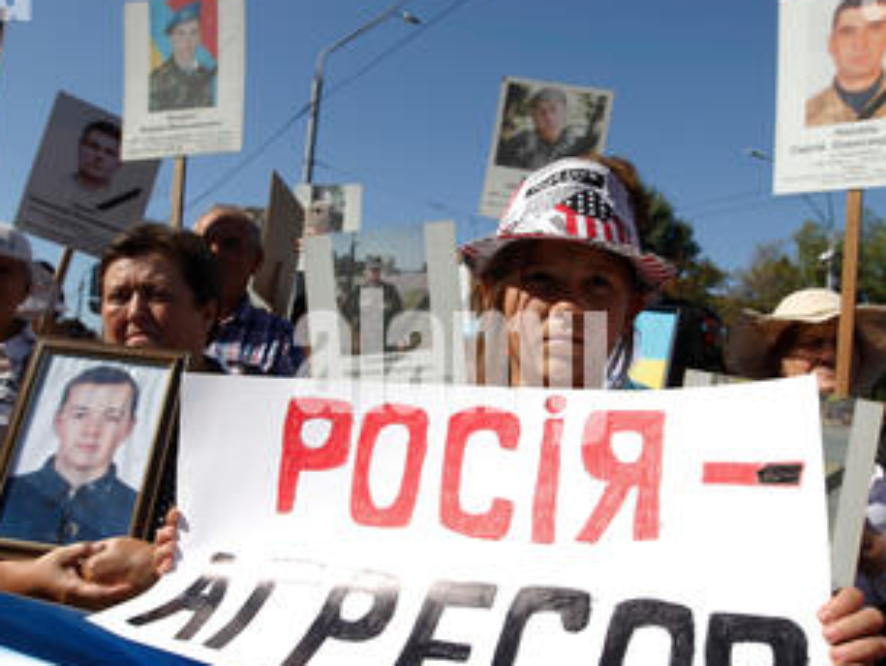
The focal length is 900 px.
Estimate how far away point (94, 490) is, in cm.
124.3
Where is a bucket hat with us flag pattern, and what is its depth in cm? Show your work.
Position in the image: (570, 219)
Endpoints: (457, 248), (666, 263)
Size in pixels = sqrt((666 - 457)^2 + (263 - 248)^2) = 210 px
True size ≈ 31.0 cm
Depth = focal length * true size / size in pixels = 900 * 31.0 / 210 = 132.9 cm
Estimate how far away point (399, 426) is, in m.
1.16
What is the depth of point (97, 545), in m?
1.21
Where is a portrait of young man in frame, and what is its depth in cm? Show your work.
Position in the image: (82, 449)
Endpoints: (7, 554), (149, 350)
Size in pixels = sqrt((149 - 7)^2 + (554 - 350)^2) = 249 px
True size ≈ 34.8 cm
Depth = focal length * true size / size in pixels = 900 * 34.8 / 249 = 125.8 cm
